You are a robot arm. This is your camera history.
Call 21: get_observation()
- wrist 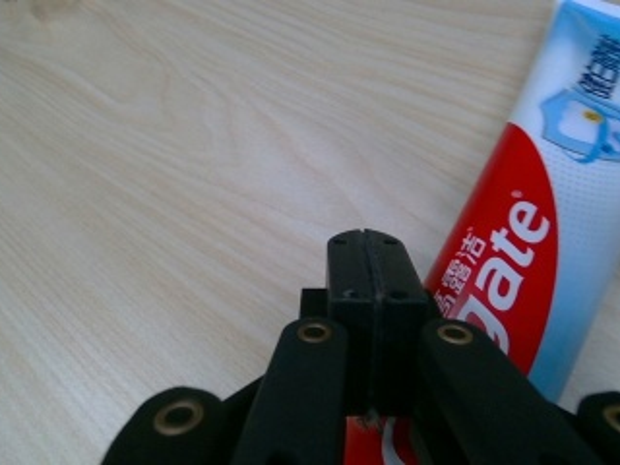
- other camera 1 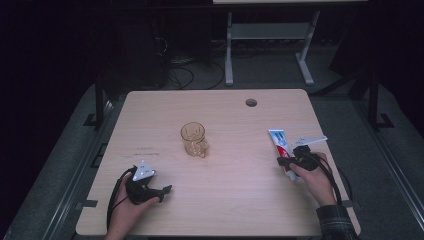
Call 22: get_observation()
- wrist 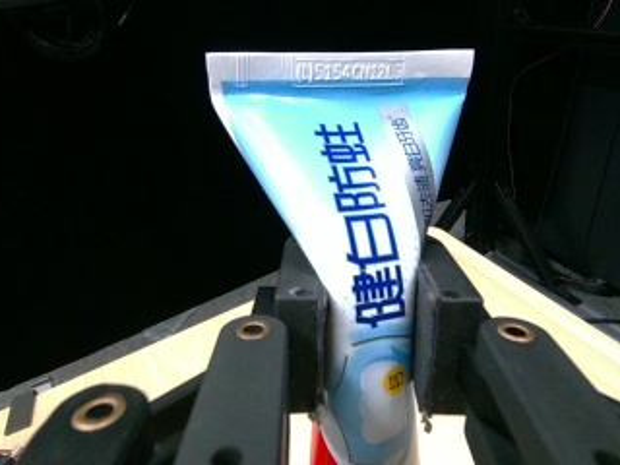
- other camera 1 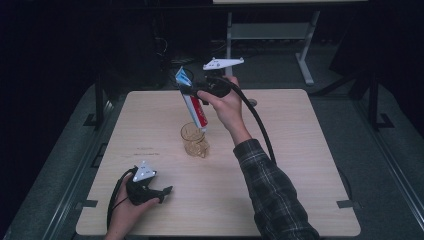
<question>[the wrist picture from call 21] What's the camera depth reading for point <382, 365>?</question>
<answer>0.077 m.</answer>
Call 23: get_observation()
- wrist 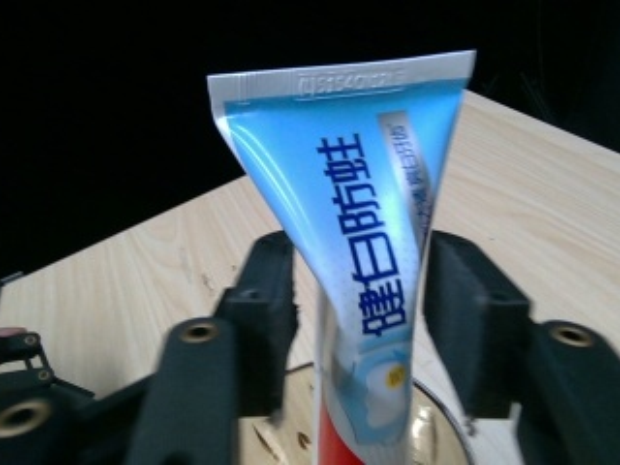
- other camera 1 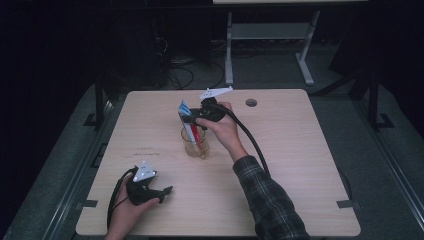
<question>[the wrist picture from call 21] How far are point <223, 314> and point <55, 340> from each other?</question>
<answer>0.061 m.</answer>
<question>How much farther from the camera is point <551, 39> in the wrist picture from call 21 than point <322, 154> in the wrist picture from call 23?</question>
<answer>0.066 m.</answer>
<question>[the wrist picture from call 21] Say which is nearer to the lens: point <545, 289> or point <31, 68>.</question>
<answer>Point <545, 289>.</answer>
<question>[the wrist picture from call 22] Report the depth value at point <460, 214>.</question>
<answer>1.383 m.</answer>
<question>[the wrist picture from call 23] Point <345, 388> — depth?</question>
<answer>0.079 m.</answer>
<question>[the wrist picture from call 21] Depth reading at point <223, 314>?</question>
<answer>0.139 m.</answer>
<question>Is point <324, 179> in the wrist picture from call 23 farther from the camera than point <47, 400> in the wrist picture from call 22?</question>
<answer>Nope.</answer>
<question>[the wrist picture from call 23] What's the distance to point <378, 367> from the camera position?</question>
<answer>0.077 m.</answer>
